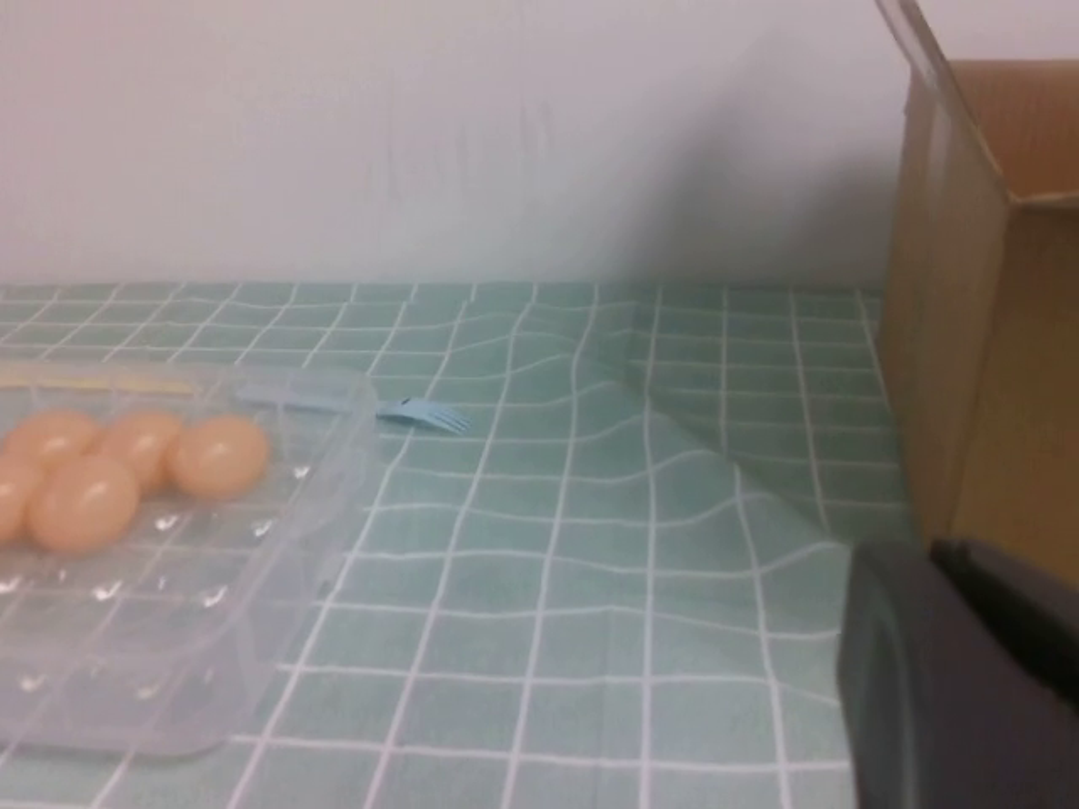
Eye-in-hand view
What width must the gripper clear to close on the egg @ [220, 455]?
4.7 cm
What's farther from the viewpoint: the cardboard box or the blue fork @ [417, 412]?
the blue fork
